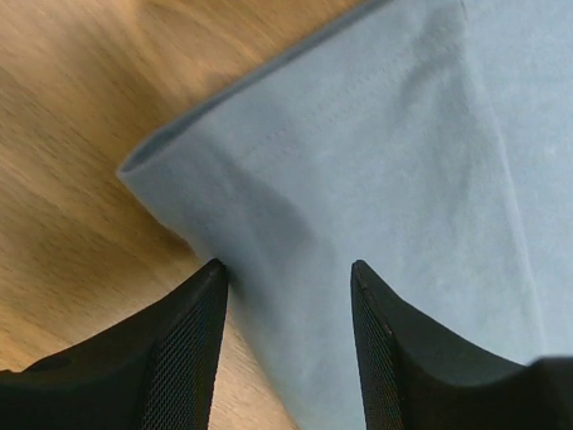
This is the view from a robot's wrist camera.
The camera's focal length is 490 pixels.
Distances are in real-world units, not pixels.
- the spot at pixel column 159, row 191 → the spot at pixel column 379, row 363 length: 8.7 centimetres.
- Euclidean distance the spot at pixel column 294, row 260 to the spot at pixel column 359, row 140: 4.7 centimetres.
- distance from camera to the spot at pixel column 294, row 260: 17.2 centimetres.
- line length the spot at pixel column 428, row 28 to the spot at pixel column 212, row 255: 10.5 centimetres.
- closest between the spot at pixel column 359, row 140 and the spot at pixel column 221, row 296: The spot at pixel column 221, row 296.
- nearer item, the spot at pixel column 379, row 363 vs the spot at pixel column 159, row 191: The spot at pixel column 379, row 363.
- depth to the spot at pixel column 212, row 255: 16.2 centimetres.
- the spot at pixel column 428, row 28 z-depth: 16.4 centimetres.
